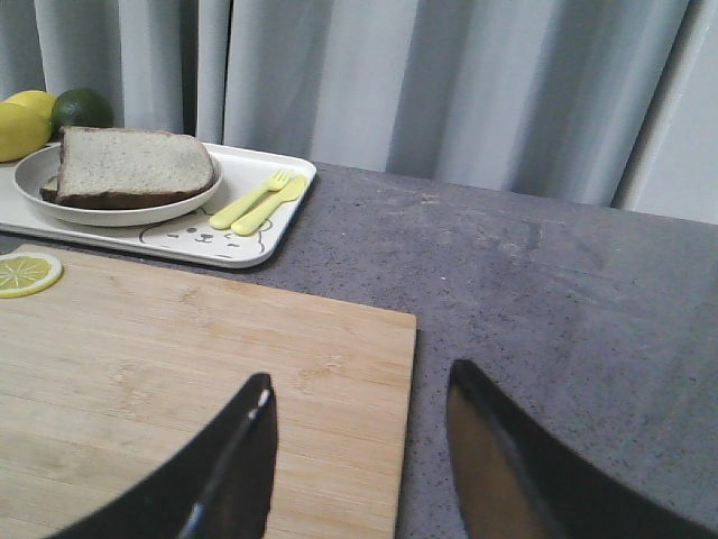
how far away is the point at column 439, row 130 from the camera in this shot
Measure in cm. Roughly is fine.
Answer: 75 centimeters
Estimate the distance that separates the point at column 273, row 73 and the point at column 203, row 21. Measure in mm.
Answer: 101 millimeters
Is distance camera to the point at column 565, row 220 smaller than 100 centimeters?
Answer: Yes
